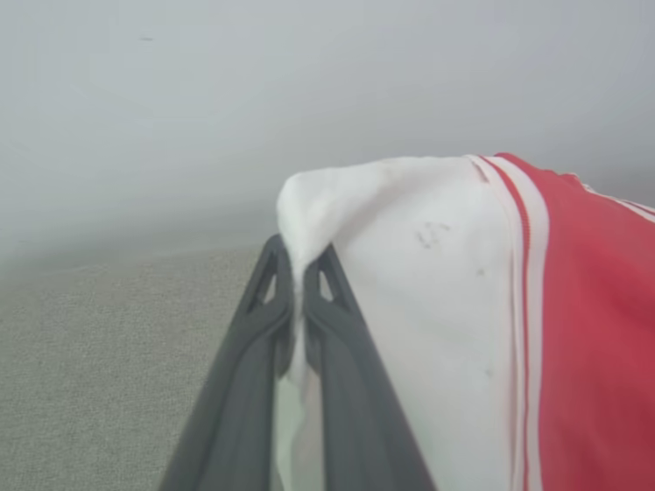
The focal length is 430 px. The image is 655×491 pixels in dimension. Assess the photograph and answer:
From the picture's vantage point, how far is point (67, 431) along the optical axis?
30.6 centimetres

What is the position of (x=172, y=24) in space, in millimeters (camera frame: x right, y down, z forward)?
(-151, -215, 394)

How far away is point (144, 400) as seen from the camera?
0.32 meters

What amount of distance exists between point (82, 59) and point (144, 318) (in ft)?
0.88

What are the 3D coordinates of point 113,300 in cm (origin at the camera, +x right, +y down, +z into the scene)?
(-19.6, 5.0, 38.9)

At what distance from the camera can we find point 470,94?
0.49 meters

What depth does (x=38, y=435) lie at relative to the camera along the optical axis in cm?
30.4

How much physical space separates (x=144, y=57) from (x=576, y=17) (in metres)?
0.45

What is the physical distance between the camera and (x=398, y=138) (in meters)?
0.52

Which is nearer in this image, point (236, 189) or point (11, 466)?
point (11, 466)

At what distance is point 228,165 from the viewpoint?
20.63 inches

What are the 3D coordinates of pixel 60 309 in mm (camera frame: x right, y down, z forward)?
(-243, 58, 384)

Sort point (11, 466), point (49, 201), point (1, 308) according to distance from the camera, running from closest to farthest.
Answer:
point (11, 466)
point (1, 308)
point (49, 201)

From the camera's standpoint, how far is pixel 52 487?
28.2 centimetres

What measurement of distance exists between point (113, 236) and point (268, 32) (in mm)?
363

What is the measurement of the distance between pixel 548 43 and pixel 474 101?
97mm

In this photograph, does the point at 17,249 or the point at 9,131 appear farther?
the point at 17,249

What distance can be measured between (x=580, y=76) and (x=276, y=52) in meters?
0.35

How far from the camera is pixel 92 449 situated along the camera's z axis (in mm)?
298

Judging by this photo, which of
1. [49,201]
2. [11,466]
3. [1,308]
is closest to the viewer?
[11,466]

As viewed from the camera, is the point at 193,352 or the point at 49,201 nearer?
the point at 193,352

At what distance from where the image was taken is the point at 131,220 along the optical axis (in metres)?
0.58

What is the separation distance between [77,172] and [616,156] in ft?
2.34
